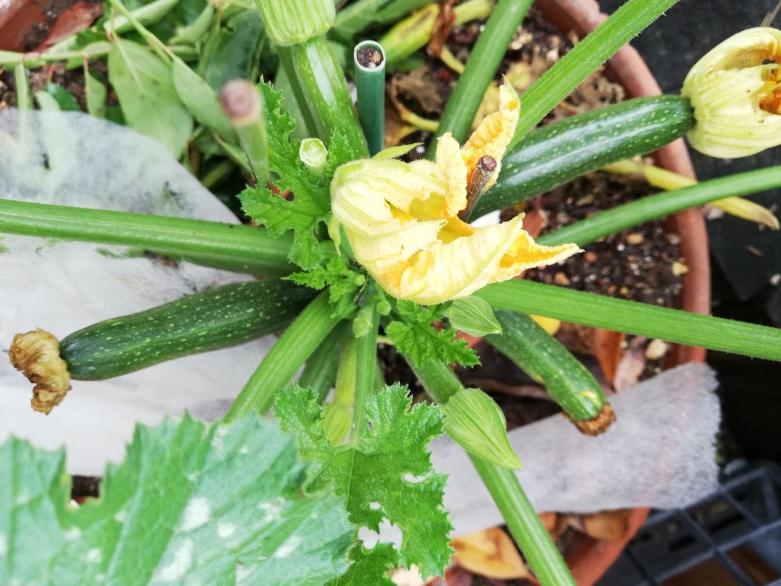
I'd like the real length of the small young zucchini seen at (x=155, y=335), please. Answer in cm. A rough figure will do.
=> Roughly 17cm at its longest.
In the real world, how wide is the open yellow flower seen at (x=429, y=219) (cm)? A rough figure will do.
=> Just about 7cm.
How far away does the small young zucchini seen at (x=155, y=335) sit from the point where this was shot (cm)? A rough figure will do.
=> 57cm.
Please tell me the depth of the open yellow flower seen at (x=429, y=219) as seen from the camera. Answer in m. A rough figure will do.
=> Looks like 0.46m.
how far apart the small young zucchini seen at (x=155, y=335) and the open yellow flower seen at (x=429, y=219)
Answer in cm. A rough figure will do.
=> Around 19cm, point to point.
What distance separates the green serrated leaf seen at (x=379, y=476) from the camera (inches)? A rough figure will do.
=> 20in or so.
